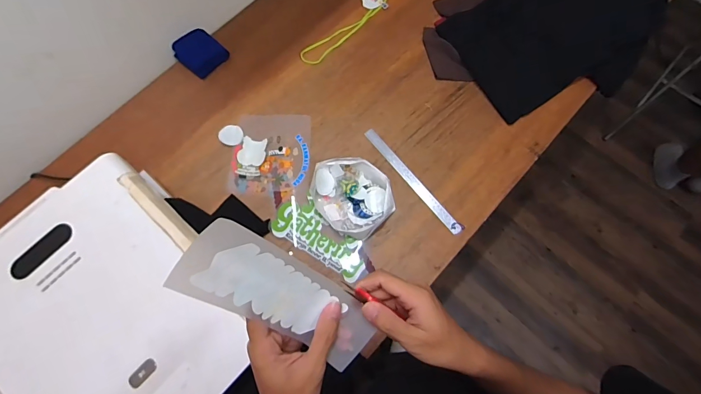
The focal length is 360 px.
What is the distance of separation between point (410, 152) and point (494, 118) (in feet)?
0.77

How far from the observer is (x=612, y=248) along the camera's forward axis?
1.57 metres

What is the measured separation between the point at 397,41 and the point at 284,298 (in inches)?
34.87

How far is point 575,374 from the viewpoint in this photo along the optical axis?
145.6cm

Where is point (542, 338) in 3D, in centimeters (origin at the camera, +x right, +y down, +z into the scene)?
(79.8, 58.9, 148.9)

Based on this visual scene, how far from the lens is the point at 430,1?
3.412ft

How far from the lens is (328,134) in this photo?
92.0cm

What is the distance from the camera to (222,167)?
0.90 meters

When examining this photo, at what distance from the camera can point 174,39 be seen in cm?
99.8

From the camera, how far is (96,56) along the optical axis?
2.975ft

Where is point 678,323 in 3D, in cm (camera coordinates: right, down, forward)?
(139.3, 53.8, 151.8)

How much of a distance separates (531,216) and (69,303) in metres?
1.64

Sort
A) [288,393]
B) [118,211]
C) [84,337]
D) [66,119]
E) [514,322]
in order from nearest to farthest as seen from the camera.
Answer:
[288,393] < [84,337] < [118,211] < [66,119] < [514,322]

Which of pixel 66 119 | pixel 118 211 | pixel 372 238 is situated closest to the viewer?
pixel 118 211

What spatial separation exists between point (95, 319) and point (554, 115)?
3.564ft

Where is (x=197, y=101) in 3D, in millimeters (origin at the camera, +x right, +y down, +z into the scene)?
(-414, -260, 970)

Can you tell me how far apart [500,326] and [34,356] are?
1.47 m

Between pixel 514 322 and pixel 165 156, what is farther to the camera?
pixel 514 322

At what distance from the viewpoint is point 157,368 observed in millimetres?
596

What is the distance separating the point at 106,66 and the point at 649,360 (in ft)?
7.21

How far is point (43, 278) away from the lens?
2.114 feet

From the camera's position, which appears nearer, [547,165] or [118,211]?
[118,211]

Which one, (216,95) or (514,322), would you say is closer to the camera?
(216,95)
